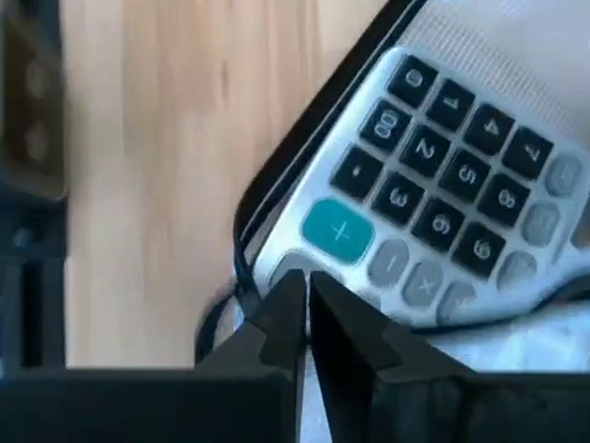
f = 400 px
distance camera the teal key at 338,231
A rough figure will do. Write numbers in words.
thirteen centimetres

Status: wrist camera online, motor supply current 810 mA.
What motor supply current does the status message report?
The status message reports a motor supply current of 810 mA.

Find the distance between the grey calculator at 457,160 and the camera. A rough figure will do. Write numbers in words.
fourteen centimetres

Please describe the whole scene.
A light grey calculator with black number keys, grey operator keys and a teal plus key lies at an angle, with a dark strap or cable running beside it. A pale wooden surface is visible to the left, with blurry dark objects at the far left edge. Dark gripper parts cover the bottom of the view.

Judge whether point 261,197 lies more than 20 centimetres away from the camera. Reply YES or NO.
NO

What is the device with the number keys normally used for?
Doing arithmetic

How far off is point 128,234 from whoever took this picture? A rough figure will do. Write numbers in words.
thirteen centimetres

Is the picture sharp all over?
No, it is rather soft, and the areas around the edges are noticeably blurry.

